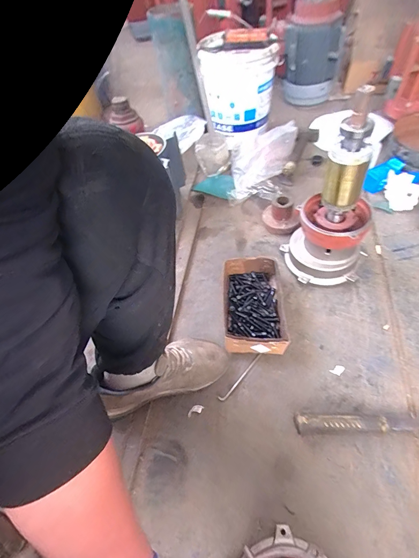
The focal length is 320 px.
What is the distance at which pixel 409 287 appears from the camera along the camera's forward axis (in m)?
0.782

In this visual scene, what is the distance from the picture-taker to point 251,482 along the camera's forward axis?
22.60 inches

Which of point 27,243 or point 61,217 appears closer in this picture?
point 27,243

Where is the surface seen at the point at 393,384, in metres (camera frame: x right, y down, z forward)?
(0.381, 0.218, 0.653)

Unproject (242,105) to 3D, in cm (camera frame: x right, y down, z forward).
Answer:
(11.4, -59.9, 108.6)

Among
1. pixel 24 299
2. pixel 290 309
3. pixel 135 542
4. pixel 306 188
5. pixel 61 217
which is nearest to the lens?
pixel 24 299

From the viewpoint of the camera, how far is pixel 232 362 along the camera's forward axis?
0.715 meters

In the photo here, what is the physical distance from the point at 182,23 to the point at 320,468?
4.251 ft

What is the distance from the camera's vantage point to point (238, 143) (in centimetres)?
113.6

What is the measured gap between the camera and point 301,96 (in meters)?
1.351

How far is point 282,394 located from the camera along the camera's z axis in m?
0.665

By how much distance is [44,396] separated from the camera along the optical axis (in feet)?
0.918

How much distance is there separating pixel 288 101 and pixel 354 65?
0.278 metres

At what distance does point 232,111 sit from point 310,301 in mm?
737

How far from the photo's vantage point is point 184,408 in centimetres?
66.7

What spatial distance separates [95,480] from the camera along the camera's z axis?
29.7cm

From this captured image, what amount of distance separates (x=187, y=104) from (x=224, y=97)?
0.145 meters

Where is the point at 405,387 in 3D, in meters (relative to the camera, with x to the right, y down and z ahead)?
(0.402, 0.222, 0.646)

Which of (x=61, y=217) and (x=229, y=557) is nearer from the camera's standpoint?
(x=61, y=217)

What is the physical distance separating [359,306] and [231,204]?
1.641ft

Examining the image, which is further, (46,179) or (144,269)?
(144,269)

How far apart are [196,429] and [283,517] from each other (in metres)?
0.211

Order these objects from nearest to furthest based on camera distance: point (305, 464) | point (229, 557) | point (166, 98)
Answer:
point (229, 557)
point (305, 464)
point (166, 98)
